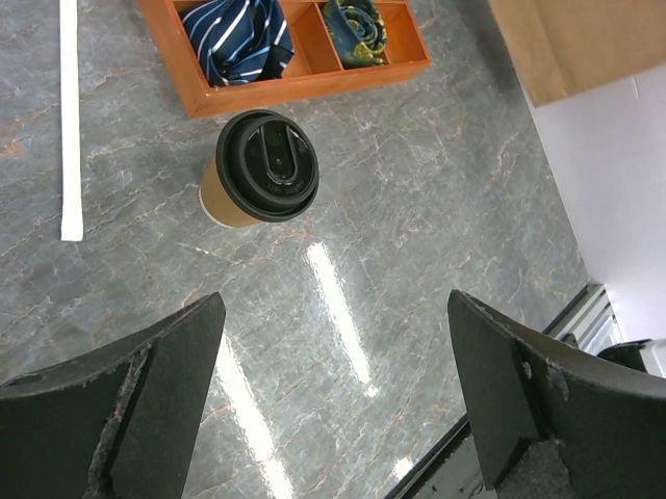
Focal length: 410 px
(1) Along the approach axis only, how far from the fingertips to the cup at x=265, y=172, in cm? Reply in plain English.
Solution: 16.1 cm more.
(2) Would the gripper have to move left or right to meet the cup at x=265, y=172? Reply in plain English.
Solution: Left, I think.
